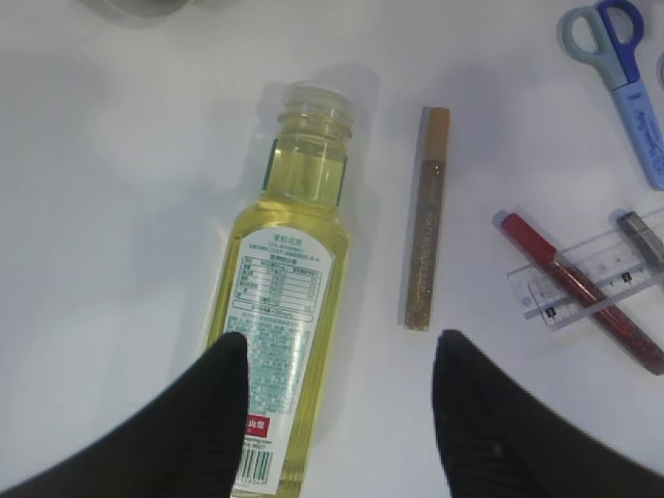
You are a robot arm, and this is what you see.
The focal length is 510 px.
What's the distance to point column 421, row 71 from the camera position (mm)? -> 312
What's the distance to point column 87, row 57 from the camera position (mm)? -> 299
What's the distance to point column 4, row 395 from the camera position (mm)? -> 284
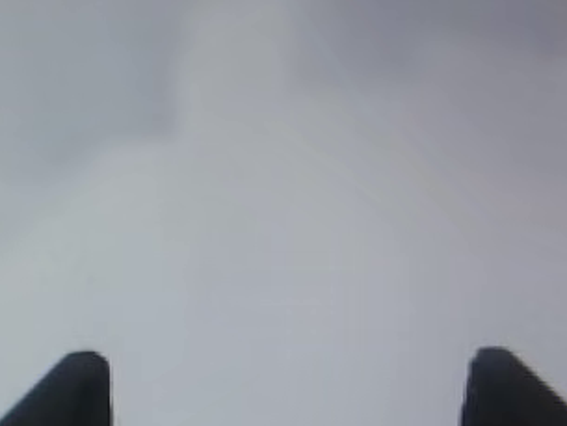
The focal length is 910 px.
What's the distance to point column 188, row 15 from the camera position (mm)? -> 199
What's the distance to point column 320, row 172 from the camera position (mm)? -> 214
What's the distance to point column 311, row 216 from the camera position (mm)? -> 216
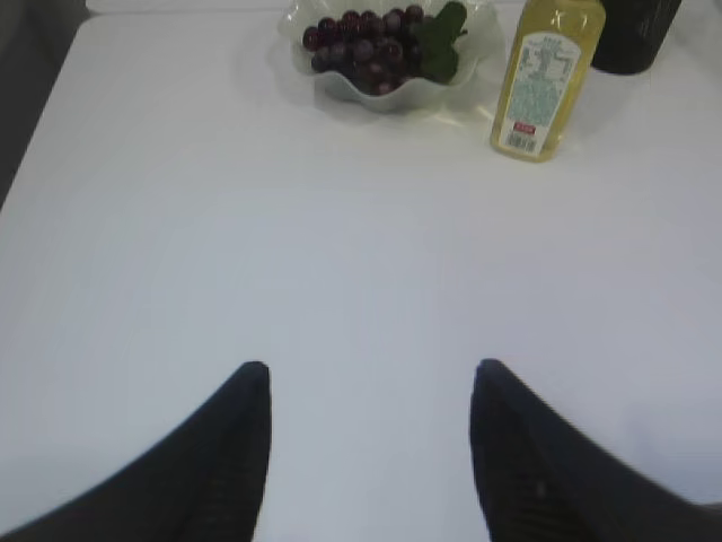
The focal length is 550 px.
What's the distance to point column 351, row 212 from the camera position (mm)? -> 465
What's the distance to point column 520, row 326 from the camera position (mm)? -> 399
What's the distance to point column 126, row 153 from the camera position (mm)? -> 511
